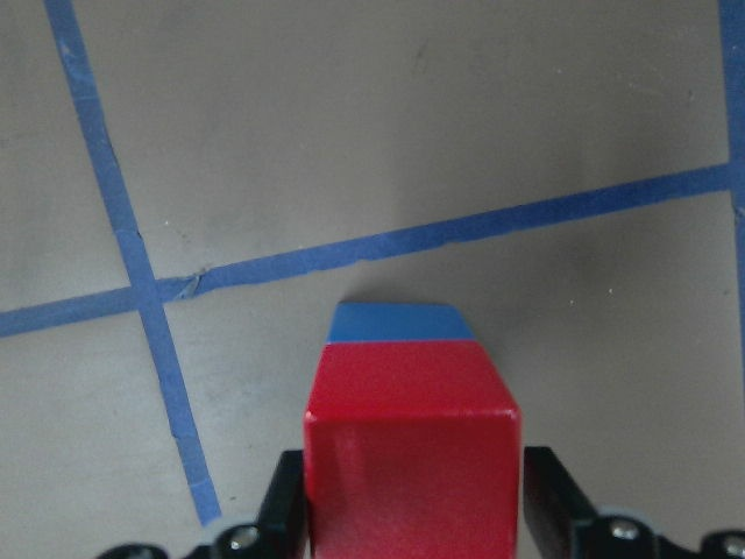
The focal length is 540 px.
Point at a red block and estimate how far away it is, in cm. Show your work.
Position in the image: (412, 422)
Endpoints: (305, 450), (519, 450)
Apparent span = 519 - 305 = 214 px
Real span ≈ 4.8 cm
Depth = focal length · real span / apparent span = 540 · 4.8 / 214 = 12.1 cm
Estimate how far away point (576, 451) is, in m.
0.229
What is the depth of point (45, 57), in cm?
19.8
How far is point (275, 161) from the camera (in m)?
0.205
